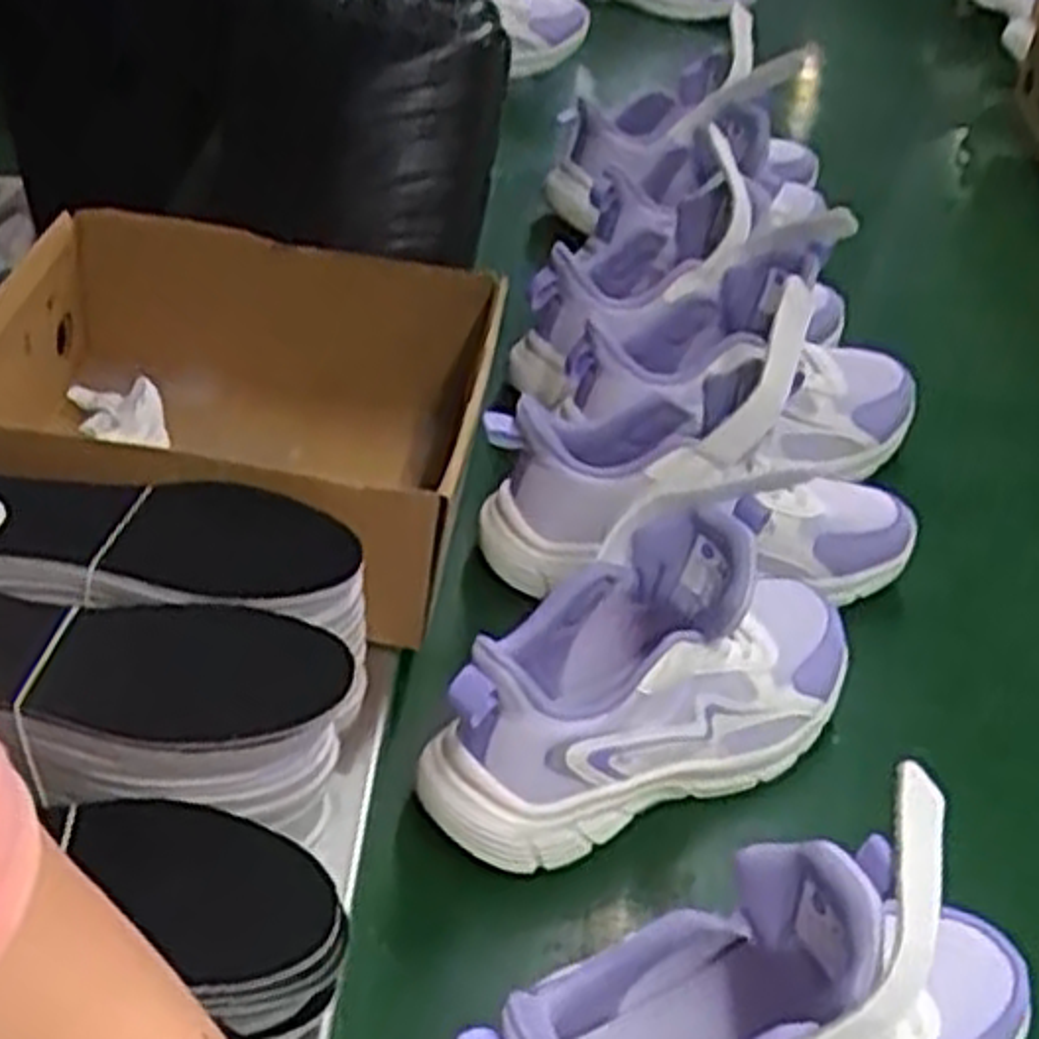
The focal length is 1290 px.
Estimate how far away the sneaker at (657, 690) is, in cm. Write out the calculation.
Edges: (444, 834), (805, 584)
Real size across the line of sight ≈ 19.9 cm
Size in the image = √((805 − 444)² + (834 − 584)²) = 439 px
Distance from the camera = focal length × real size ÷ size in the image = 1290 × 19.9 ÷ 439 = 58.5 cm
